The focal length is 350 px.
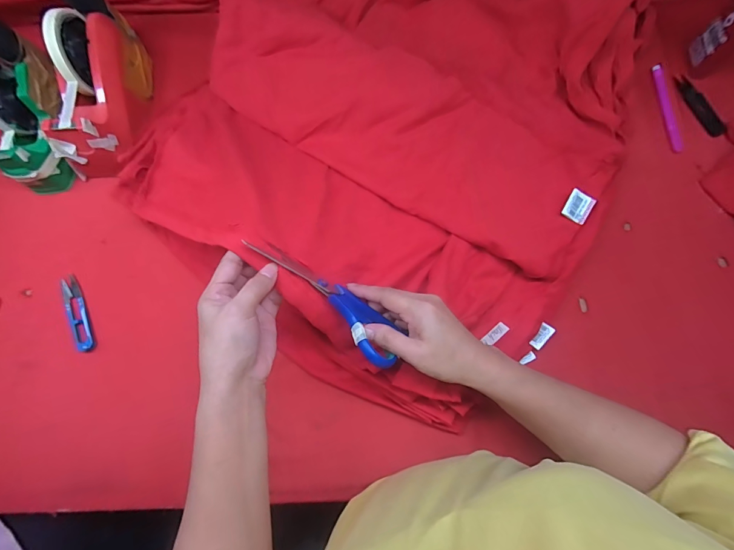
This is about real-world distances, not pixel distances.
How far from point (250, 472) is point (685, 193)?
0.617 m

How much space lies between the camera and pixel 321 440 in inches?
16.06

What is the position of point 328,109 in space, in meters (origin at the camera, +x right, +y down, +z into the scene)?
(-0.049, -0.209, 0.438)

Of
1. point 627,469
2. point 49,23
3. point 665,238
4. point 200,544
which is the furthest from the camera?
point 665,238

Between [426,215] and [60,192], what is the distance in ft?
1.634

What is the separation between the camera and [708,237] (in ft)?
1.472

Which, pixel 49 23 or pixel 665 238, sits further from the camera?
pixel 665 238

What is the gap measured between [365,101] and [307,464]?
1.461ft

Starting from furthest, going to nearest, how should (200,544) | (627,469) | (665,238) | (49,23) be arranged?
(665,238), (49,23), (627,469), (200,544)

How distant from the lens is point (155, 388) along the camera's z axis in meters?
0.439

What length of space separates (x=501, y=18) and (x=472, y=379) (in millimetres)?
474

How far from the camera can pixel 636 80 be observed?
49.0 cm

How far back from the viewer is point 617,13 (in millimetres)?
408

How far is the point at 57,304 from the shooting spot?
446mm

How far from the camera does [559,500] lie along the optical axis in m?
0.213

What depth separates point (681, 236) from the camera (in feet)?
1.482

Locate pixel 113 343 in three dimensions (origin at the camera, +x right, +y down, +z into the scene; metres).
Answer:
(-0.321, 0.087, 0.439)

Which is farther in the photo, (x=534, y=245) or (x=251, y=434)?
(x=534, y=245)

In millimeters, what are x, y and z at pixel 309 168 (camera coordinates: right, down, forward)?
(-72, -134, 433)

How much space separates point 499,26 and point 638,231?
1.077 ft

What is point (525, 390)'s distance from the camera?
1.012 ft

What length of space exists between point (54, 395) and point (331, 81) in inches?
20.22
